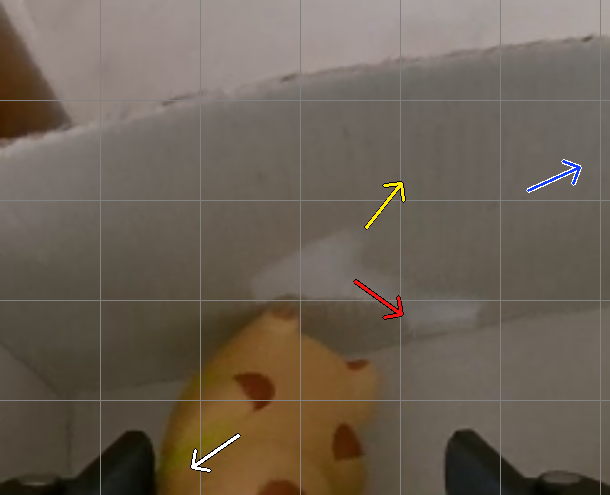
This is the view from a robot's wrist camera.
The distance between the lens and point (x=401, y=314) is 0.183 m.
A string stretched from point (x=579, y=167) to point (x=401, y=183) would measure 0.039 m.
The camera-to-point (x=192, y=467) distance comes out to 0.122 m.
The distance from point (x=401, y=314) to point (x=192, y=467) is 0.080 m.
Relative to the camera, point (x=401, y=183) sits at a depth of 0.137 m.
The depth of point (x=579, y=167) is 0.138 m.
